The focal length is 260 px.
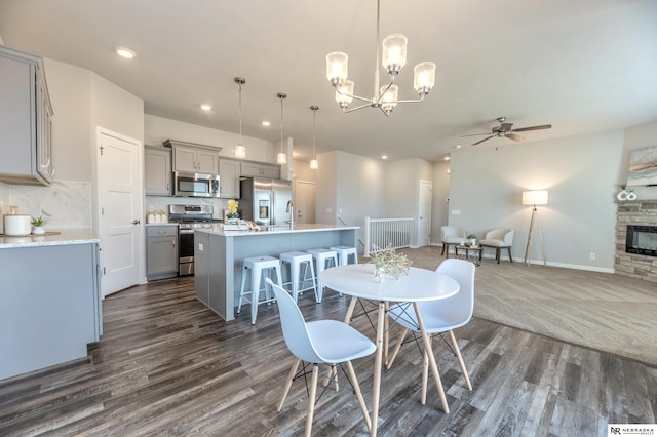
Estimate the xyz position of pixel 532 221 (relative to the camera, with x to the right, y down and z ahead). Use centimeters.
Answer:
(457, 6, 593)

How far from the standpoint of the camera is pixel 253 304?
2.74 m

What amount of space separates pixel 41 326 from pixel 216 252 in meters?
1.39

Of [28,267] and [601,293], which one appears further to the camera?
[601,293]

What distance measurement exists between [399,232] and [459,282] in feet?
19.4

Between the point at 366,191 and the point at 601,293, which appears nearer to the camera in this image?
the point at 601,293

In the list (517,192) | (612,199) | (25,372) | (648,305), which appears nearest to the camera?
(25,372)

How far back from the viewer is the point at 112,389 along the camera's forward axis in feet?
5.73

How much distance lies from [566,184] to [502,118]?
266cm

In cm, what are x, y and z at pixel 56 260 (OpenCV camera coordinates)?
(-205, 31, 200)

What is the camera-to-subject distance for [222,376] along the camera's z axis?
1.90m

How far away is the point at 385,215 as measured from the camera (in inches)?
336

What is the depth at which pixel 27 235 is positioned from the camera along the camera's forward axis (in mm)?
2287

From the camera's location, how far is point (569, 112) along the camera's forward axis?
417 cm

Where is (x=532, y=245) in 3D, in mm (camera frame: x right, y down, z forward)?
(4650, 621, 6035)

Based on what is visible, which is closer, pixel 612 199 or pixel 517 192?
pixel 612 199

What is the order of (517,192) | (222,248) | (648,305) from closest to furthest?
1. (222,248)
2. (648,305)
3. (517,192)

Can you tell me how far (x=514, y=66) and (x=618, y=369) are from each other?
2956 mm

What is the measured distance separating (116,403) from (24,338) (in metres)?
0.96

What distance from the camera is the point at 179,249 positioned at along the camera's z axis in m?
4.43

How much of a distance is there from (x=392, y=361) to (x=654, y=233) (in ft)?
19.1

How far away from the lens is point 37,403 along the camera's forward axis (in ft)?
5.28

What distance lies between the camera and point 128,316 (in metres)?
2.86
